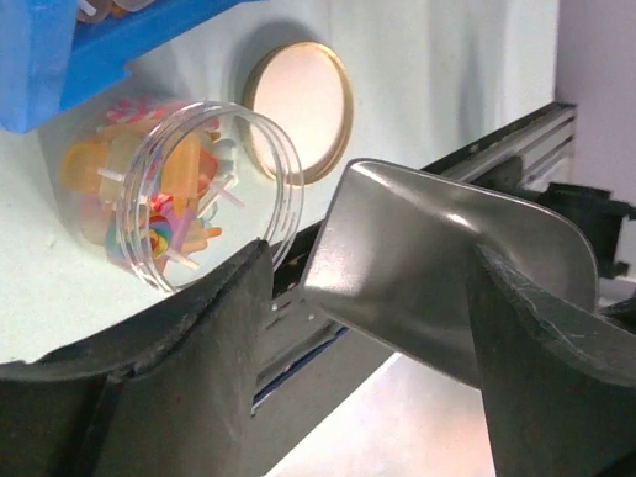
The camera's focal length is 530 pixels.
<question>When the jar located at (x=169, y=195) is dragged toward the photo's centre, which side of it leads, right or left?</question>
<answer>right</answer>
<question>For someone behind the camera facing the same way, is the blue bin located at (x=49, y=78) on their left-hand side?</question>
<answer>yes</answer>
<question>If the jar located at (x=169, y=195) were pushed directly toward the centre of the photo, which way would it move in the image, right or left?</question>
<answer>right</answer>
